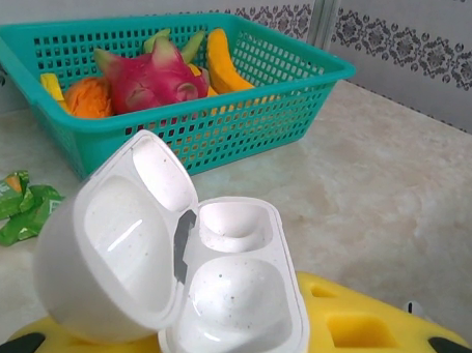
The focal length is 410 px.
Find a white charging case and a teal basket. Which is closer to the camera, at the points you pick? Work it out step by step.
White charging case: at (139, 260), depth ~ 6.1 cm
Teal basket: at (215, 130), depth ~ 40.0 cm
Compare the depths: 6.1 < 40.0
Closer to the camera: white charging case
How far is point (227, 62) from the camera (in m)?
0.530
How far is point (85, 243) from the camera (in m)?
0.054
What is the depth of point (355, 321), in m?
0.068
